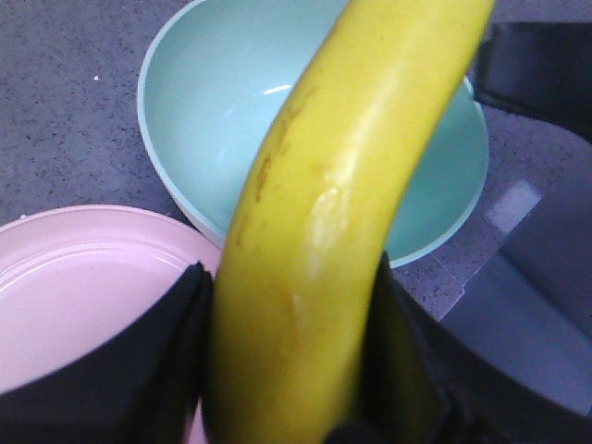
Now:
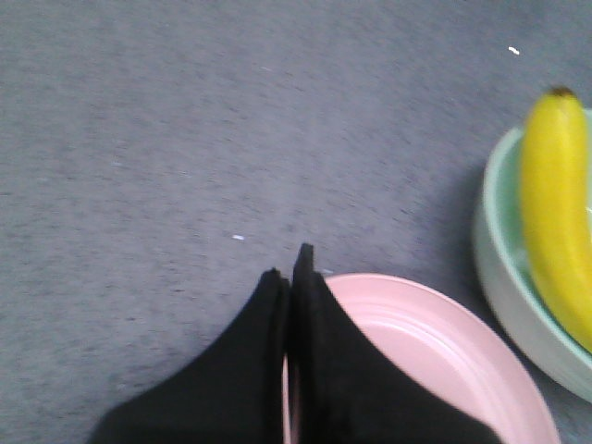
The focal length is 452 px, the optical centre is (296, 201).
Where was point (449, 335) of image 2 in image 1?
[155, 244]
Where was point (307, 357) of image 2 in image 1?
on the gripper
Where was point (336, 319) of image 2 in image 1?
on the gripper
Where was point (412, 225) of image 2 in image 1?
[119, 133]
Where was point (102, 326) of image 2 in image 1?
out of view
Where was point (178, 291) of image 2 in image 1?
out of view
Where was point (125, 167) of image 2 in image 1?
out of view
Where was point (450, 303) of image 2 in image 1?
[146, 210]
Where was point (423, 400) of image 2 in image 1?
on the gripper
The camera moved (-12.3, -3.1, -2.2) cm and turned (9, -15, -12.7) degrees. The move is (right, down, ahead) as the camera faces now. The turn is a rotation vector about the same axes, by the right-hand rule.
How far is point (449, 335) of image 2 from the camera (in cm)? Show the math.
Same point in image 1: (155, 244)
Lens distortion: small
Without the rotation = (155, 244) rotated by (-9, 15, 12.7) degrees = (262, 295)
Shift in x = 262 - 449 = -187 px
Pixels from centre = 262 - 296 = -34 px
Depth = (focal length · move right - pixels from centre · move ahead) / shift = (452 · (-12.3) - (-34) · (-2.2)) / (-187) = (-5559.6 - 74.8) / (-187) = -5634.4 / (-187) = 30.1 cm
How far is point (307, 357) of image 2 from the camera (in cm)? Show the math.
Same point in image 1: it moves with the camera, so can't triangulate
Depth ≈ 8.7 cm
